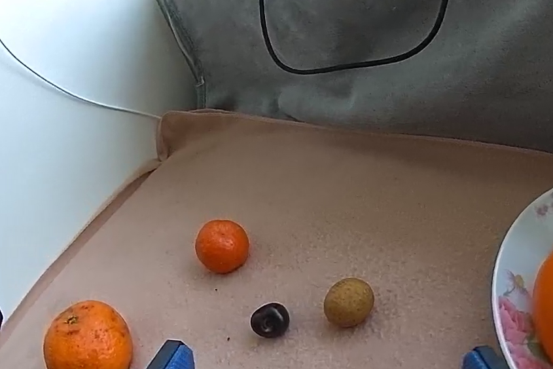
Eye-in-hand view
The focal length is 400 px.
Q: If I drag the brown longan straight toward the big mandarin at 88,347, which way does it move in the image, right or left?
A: left
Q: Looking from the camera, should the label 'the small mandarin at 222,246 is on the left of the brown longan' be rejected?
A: no
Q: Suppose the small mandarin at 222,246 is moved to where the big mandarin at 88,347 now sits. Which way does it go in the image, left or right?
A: left
